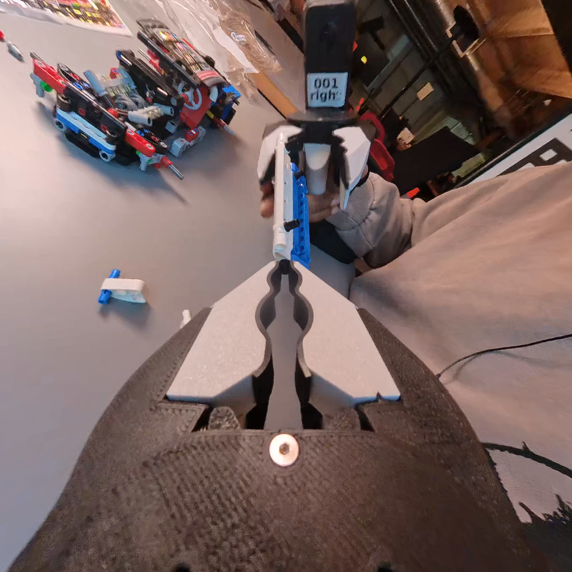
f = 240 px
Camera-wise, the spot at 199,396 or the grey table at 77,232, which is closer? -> The spot at 199,396
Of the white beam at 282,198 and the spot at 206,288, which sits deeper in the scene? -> The spot at 206,288
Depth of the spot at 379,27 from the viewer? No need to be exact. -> Approx. 2269 mm
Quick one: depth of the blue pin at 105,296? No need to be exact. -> Approx. 143 mm
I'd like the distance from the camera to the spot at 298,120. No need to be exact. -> Approx. 233 mm
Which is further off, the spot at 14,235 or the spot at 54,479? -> The spot at 14,235
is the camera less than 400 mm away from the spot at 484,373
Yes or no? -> Yes
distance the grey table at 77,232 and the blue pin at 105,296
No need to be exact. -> Approx. 53 mm
